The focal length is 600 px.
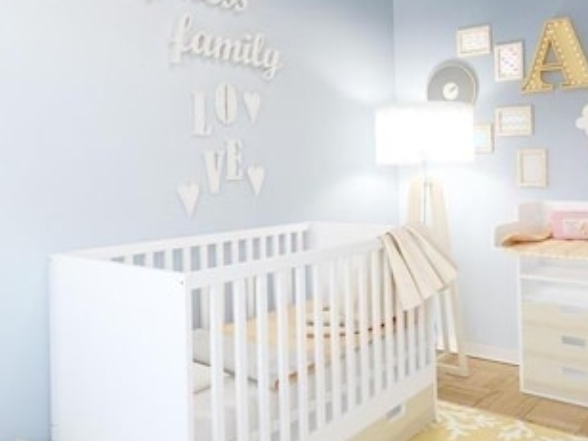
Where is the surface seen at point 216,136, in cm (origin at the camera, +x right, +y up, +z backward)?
(-32, 36, -262)

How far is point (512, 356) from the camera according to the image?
3304 mm

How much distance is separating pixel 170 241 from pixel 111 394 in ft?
2.31

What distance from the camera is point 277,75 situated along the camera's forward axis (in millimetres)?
2916

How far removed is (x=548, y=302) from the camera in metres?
2.77

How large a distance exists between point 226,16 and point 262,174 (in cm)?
72

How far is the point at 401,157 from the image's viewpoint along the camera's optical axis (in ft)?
10.4

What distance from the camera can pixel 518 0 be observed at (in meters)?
3.14

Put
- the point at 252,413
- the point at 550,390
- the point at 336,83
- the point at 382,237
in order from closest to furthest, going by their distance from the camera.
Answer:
1. the point at 252,413
2. the point at 382,237
3. the point at 550,390
4. the point at 336,83

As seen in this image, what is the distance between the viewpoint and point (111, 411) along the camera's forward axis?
1805 mm

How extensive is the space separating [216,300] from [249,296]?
1.12 metres

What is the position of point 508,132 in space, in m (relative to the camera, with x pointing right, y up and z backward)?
(1.20, 0.49, -3.21)

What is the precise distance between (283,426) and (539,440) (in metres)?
1.17

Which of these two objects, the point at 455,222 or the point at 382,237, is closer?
the point at 382,237

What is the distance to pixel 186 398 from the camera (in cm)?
155

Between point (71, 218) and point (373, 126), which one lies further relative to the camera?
point (373, 126)

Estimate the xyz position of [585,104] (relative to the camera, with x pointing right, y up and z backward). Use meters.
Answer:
(1.50, 0.60, -2.91)

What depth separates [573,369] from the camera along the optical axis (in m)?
2.69

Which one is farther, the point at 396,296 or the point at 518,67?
the point at 518,67

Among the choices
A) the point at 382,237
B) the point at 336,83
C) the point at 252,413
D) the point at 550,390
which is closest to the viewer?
the point at 252,413

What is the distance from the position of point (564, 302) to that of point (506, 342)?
0.67 m

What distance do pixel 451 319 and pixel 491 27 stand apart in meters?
1.69

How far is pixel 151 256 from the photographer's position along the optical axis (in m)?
2.34
